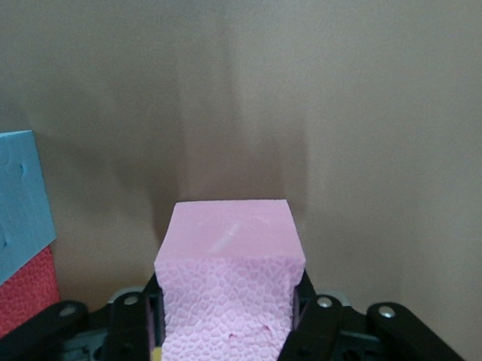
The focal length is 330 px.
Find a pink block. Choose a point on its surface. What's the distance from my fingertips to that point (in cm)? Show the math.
Where the fingertips would meet: pixel (233, 284), depth ≈ 16.4 cm
Pink block: pixel (231, 258), depth ≈ 12.4 cm
Ahead = object depth − fingertip depth = 12.4 − 16.4 = -4.0 cm
Right of the fingertips ≈ 0.2 cm
Down from the fingertips ≈ -2.5 cm
Total distance = √(ahead² + right² + down²) = √((-4.0)² + 0.2² + (-2.5)²) = 4.7 cm
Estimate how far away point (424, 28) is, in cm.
16.9
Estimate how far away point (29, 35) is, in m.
0.16
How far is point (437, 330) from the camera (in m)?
0.21
